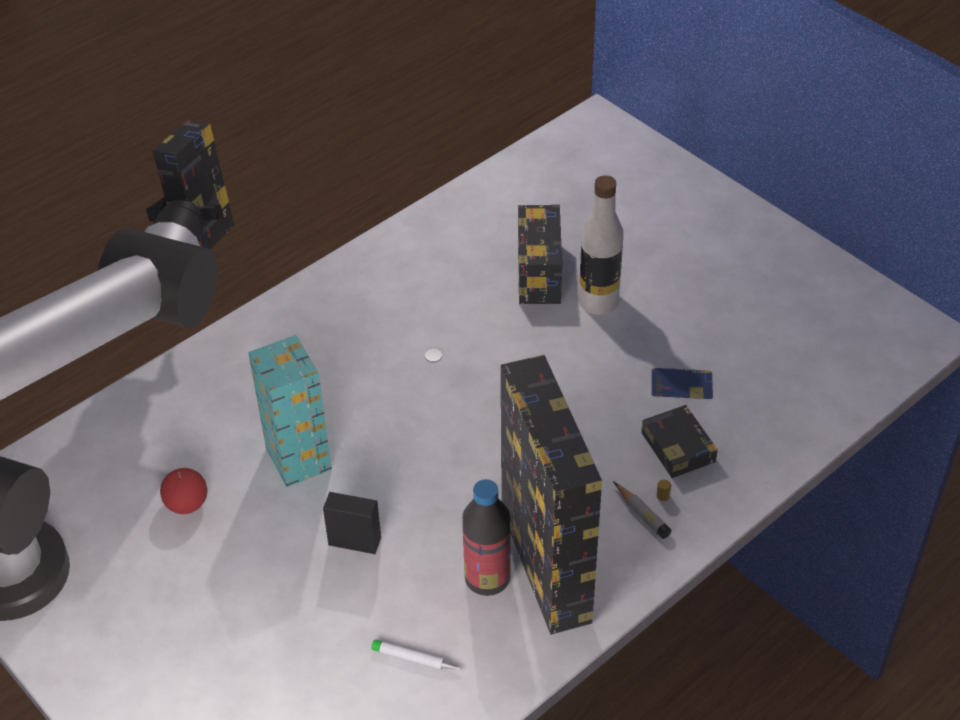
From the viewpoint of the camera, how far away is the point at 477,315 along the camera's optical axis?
90.07 inches

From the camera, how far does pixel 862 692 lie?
2.908 metres

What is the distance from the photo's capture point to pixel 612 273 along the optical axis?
2.229 metres

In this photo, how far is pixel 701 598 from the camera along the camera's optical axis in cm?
305.6

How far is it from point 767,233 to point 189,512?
3.255ft

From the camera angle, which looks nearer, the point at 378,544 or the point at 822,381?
the point at 378,544

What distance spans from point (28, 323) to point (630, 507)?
2.620 ft

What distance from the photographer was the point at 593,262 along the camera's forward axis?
7.255ft

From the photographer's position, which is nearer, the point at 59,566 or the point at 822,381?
the point at 59,566

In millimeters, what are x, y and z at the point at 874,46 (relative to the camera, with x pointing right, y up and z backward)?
(540, 429, -2112)

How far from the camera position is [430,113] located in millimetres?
4112

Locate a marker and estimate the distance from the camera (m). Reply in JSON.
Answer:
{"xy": [645, 512], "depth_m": 2.015}

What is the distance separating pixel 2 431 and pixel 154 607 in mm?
1575

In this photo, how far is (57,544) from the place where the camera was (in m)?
1.972

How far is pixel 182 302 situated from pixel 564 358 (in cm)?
56.4

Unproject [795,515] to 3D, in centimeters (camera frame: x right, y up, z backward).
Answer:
(58.2, -28.7, -284.5)

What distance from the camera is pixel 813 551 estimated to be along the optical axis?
286.1 cm

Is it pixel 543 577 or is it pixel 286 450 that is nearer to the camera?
pixel 543 577
